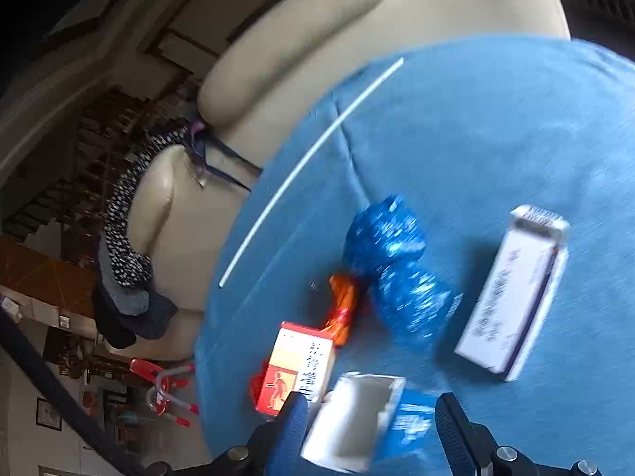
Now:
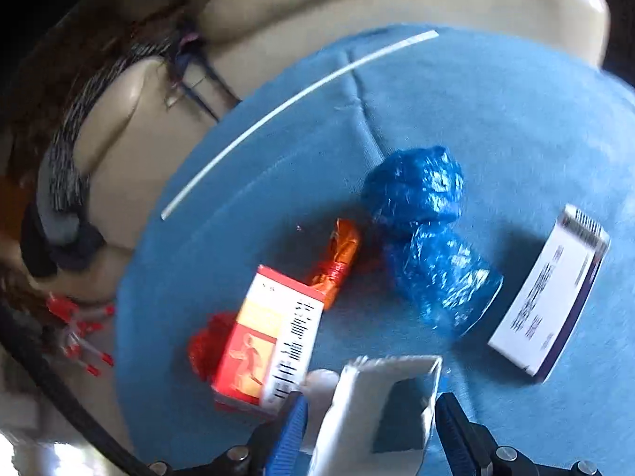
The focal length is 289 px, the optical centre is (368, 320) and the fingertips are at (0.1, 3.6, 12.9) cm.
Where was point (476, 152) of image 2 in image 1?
[444, 179]
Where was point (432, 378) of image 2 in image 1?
[392, 391]
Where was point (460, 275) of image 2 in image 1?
[423, 301]
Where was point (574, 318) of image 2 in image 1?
[531, 315]
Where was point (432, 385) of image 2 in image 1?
[393, 395]
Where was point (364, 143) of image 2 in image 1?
[356, 197]
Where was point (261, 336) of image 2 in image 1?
[286, 371]
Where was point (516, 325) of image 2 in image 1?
[477, 332]
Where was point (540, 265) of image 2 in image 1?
[495, 273]
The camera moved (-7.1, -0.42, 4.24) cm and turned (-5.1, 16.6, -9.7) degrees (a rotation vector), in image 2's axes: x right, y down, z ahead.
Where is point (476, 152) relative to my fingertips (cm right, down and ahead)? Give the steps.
Match in image 1: (444, 179)
Lens distortion: too large to triangulate
Depth ≈ 21.1 cm
Right of the camera ≈ 9.5 cm
Down from the camera ≈ -14.8 cm
Offset = (right, down, depth) − fingertips = (9.5, -14.8, 21.1) − (0.1, 3.6, 12.9) = (9.4, -18.4, 8.2) cm
Would the fingertips close on that exact spot? no
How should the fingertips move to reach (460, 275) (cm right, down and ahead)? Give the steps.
Match in image 1: (423, 301)
Lens distortion: small
Without the rotation = (423, 301) rotated by (5.1, -16.6, 9.7) degrees = (344, 278)
Parallax in x = 344 − 460 = -116 px
Pixels from centre = 344 − 368 = -24 px
Depth = (focal length × move right − pixels from centre × move ahead) ÷ parallax = (289 × (-7.1) − (-24) × 4.24) ÷ (-116) = (-2051.9 − (-101.76)) ÷ (-116) = -1950.14 ÷ (-116) = 16.8 cm
Right of the camera ≈ 5.6 cm
Down from the camera ≈ -2.7 cm
Offset = (right, down, depth) − fingertips = (5.6, -2.7, 16.8) − (0.1, 3.6, 12.9) = (5.5, -6.3, 3.9) cm
Would the fingertips close on that exact spot? no
